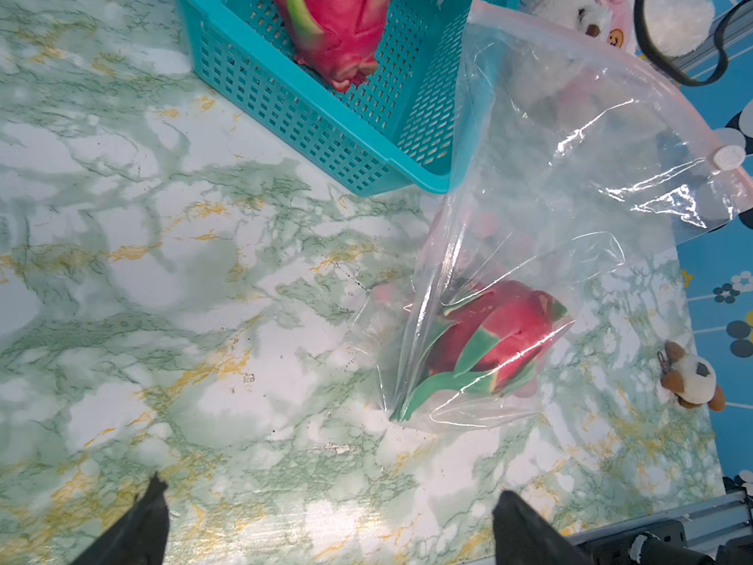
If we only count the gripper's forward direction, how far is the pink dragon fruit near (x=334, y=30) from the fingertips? I'd say 12.2 inches.
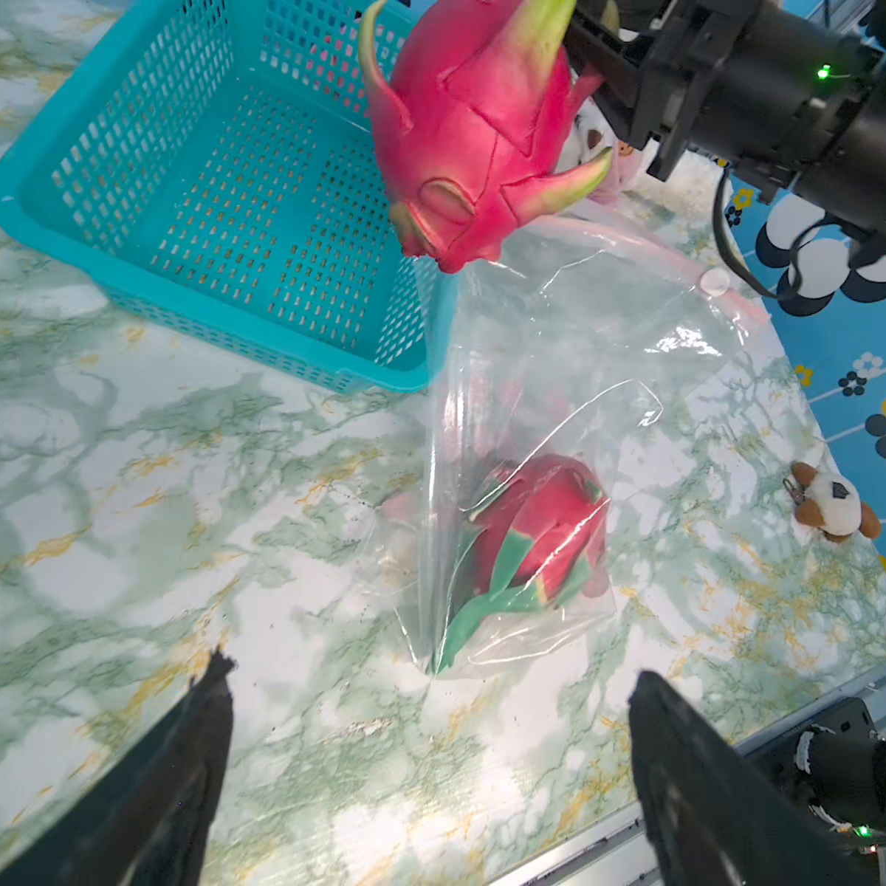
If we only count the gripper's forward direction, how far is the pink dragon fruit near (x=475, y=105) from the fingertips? I'd say 7.4 inches.
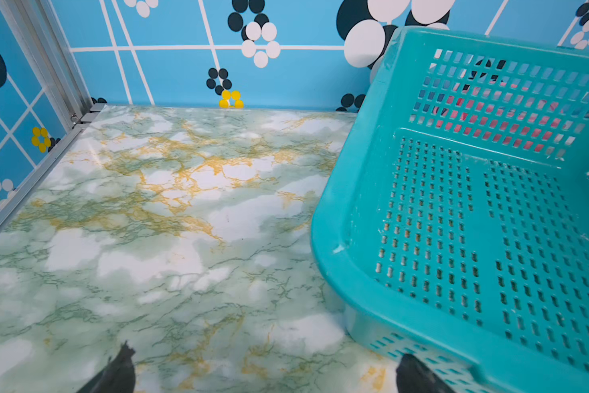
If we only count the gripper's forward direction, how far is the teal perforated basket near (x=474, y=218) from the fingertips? I'd say 6.6 inches.
